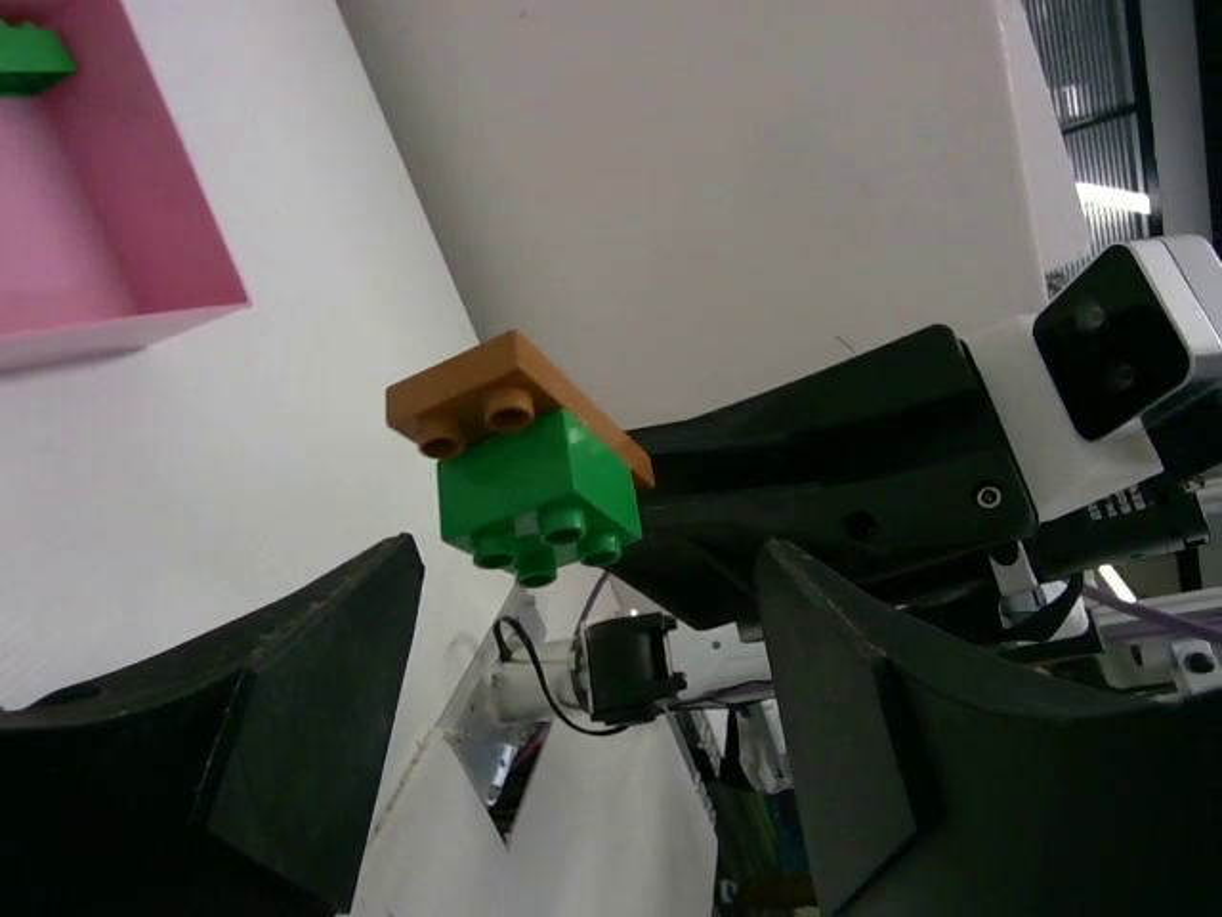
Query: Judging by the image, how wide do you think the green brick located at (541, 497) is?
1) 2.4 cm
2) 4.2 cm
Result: 2) 4.2 cm
